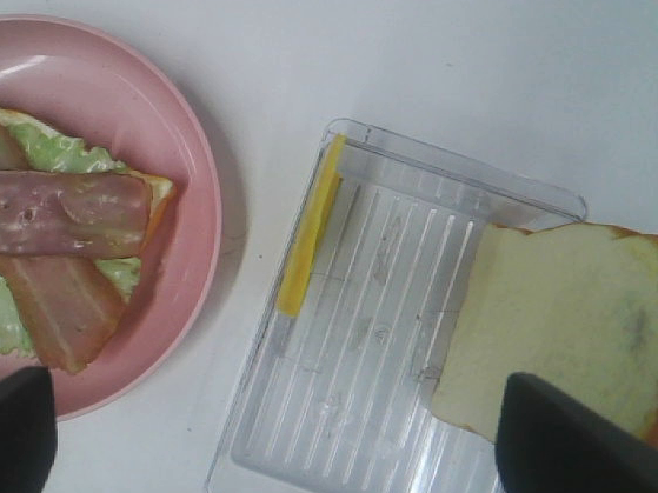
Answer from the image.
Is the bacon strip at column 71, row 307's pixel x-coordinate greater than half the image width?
no
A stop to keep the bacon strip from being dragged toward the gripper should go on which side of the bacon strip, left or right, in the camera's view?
right
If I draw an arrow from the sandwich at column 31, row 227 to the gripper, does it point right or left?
right
